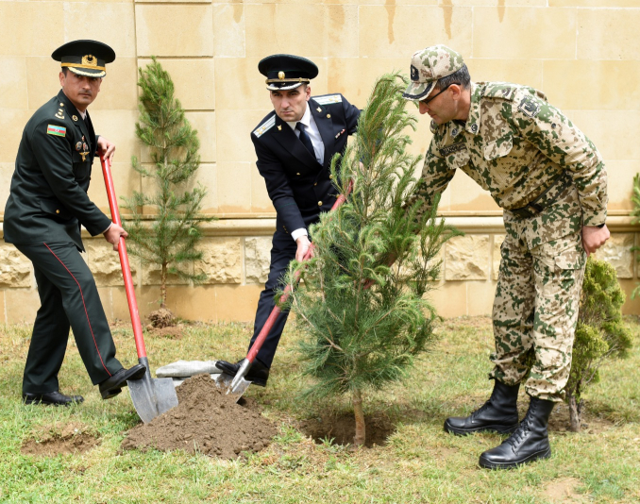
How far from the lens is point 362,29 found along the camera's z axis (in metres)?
7.26

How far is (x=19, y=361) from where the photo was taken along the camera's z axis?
6.06m

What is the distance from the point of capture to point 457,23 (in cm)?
733

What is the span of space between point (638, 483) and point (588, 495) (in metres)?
0.28

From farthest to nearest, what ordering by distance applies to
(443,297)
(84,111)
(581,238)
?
1. (443,297)
2. (84,111)
3. (581,238)

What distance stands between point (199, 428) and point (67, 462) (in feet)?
2.37

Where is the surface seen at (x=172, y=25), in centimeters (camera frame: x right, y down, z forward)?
(-141, -217, 711)

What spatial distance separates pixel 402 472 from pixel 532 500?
673mm

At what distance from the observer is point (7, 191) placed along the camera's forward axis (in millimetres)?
7224

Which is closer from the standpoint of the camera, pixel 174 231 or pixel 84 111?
pixel 84 111

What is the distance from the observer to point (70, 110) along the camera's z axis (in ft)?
15.7

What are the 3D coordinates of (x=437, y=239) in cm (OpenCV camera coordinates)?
(66, -7, 416)

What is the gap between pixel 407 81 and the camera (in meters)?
4.11

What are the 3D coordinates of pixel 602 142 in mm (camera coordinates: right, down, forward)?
(2862, -1103, 7503)

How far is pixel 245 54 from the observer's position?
7.19 meters

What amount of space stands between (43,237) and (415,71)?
2562 millimetres

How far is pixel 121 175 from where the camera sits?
23.9ft

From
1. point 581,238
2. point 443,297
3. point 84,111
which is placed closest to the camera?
point 581,238

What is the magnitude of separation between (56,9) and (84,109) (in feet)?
8.87

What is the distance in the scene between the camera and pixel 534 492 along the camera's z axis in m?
3.57

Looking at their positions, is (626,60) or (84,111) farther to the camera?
(626,60)

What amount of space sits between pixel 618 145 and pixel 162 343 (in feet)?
16.2

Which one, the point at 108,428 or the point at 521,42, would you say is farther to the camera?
the point at 521,42
